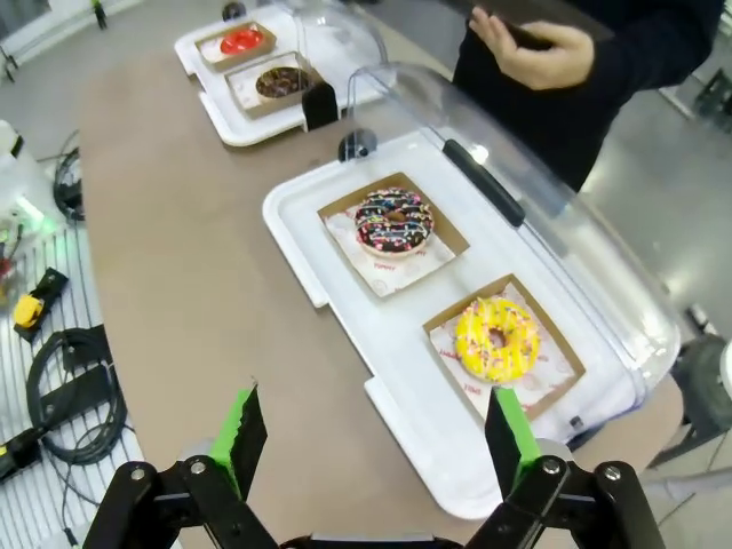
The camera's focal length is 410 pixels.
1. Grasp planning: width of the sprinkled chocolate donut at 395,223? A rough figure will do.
roughly 90 mm
